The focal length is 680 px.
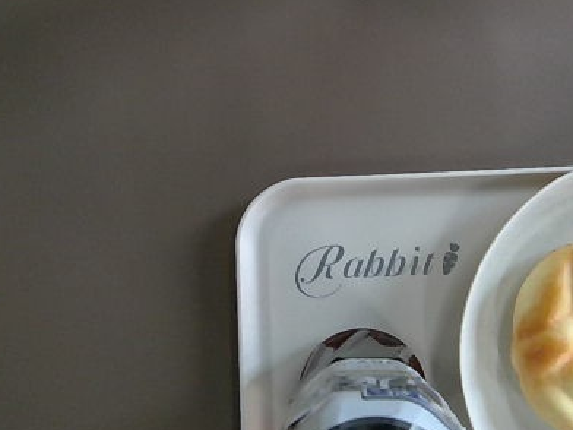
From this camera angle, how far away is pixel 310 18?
1.215 ft

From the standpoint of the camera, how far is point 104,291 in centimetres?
37.3

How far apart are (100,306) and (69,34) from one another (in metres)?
0.151

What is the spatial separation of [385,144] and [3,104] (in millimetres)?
211

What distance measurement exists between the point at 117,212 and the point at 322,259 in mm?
114

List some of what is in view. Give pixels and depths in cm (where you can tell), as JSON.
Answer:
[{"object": "golden ring pastry", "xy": [554, 338]}, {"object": "cream-white rectangular tray", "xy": [348, 217], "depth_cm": 36.1}]

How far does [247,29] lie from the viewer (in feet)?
1.225

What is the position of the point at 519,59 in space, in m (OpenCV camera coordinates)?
(0.127, -0.085, 0.358)

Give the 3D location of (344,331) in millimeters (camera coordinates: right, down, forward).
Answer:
(30, 61, 356)

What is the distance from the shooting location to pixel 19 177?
380 mm

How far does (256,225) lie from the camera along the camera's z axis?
36.1 centimetres

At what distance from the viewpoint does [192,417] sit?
0.364 m

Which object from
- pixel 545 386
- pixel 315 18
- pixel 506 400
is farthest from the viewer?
pixel 315 18

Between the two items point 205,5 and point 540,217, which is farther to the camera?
point 205,5

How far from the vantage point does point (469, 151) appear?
1.171 feet

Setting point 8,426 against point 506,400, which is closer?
point 506,400

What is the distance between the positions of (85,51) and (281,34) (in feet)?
0.358

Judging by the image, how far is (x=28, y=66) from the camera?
0.384 meters
